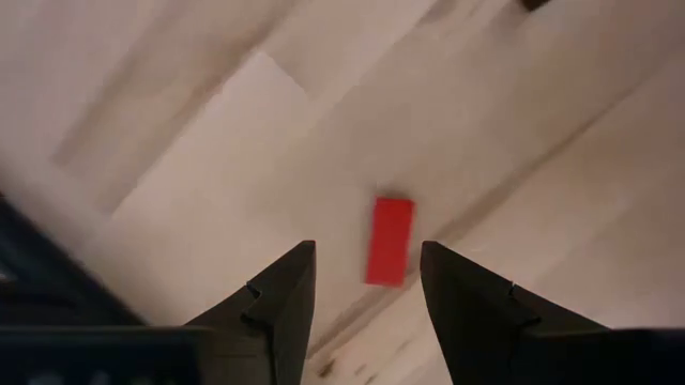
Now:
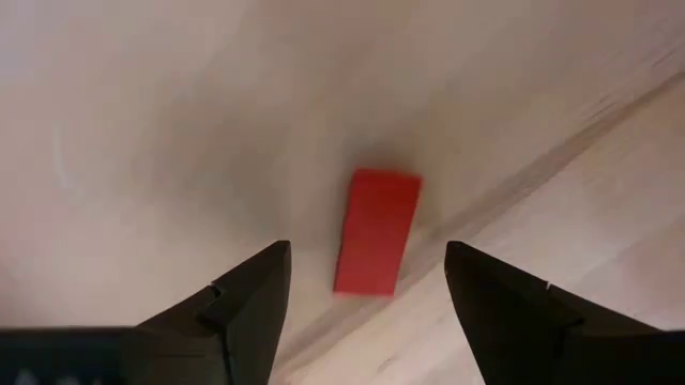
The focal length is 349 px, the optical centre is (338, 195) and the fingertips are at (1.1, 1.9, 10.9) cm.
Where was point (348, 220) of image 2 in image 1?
[371, 231]
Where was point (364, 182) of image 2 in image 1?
[381, 206]
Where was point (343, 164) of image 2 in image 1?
[368, 194]
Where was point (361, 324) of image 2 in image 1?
[384, 309]
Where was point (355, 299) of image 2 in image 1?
[380, 289]
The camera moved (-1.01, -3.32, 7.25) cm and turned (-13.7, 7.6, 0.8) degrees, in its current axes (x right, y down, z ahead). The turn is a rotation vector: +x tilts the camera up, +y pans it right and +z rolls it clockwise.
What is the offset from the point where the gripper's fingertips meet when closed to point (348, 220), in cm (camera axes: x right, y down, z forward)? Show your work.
In image 1: (371, 231)
Lens distortion: small
With the camera's turn undone = (371, 231) rotated by (13.7, -7.6, -0.8) degrees = (324, 147)
Disparity in y = 147 - 220 = -73 px
Pixels from centre = 147 - 195 = -48 px
Depth = (focal length * move down - pixels from centre * move ahead) / disparity = (349 * (-3.32) - (-48) * 7.25) / (-73) = (-1158.68 - (-348)) / (-73) = -810.68 / (-73) = 11.1 cm
Right of the camera = (x - centre x) * depth / focal length = (348 - 338) * 11.1 / 349 = 0.3 cm
Down from the camera = (y - centre y) * depth / focal length = (220 - 195) * 11.1 / 349 = 0.8 cm
From the fingertips = (right, down, depth) - fingertips = (0.3, 0.8, 11.1) - (1.1, 1.9, 10.9) = (-0.8, -1.1, 0.2) cm
If I closed now, would that point be between the fingertips? maybe
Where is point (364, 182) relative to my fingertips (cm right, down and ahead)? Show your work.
In image 1: (381, 206)
Lens distortion: small
With the camera's turn undone = (381, 206) rotated by (13.7, -7.6, -0.8) degrees = (334, 121)
Disparity in y = 121 - 182 = -61 px
Pixels from centre = 121 - 195 = -74 px
Depth = (focal length * move down - pixels from centre * move ahead) / disparity = (349 * (-3.32) - (-74) * 7.25) / (-61) = (-1158.68 - (-536.5)) / (-61) = -622.18 / (-61) = 10.2 cm
Right of the camera = (x - centre x) * depth / focal length = (364 - 338) * 10.2 / 349 = 0.8 cm
Down from the camera = (y - centre y) * depth / focal length = (182 - 195) * 10.2 / 349 = -0.4 cm
From the fingertips = (right, down, depth) - fingertips = (0.8, -0.4, 10.2) - (1.1, 1.9, 10.9) = (-0.3, -2.3, -0.7) cm
If I closed now, would that point be between the fingertips? no
